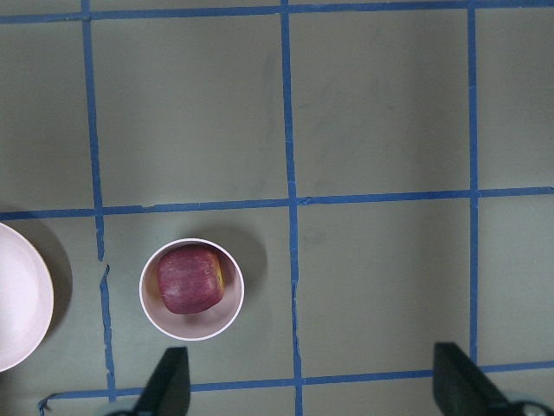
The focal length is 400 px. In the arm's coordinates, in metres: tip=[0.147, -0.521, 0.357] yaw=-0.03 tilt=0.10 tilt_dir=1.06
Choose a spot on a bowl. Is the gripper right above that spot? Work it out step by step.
Bowl: at (200, 326)
Spot straight below the gripper: (277, 251)
Offset right in the picture ≈ -0.097 m
Offset up in the picture ≈ -0.084 m
Picture right, in the arm's axes = (cos(yaw), sin(yaw)) = (cos(-0.03), sin(-0.03)) = (1.000, -0.030)
Picture up, in the arm's axes = (-sin(yaw), cos(yaw)) = (0.030, 1.000)
Move = offset right * picture right + offset up * picture up = -0.097 * (1.000, -0.030) + (-0.084) * (0.030, 1.000) = (-0.100, -0.081) m
Target = tip + move = (0.147, -0.521) + (-0.100, -0.081) = (0.047, -0.602) m
Length of the move = sqrt((-0.100)^2 + (-0.081)^2) = 0.129 m
Lined up (within 0.02 m)? 0.129 >= 0.02, so no
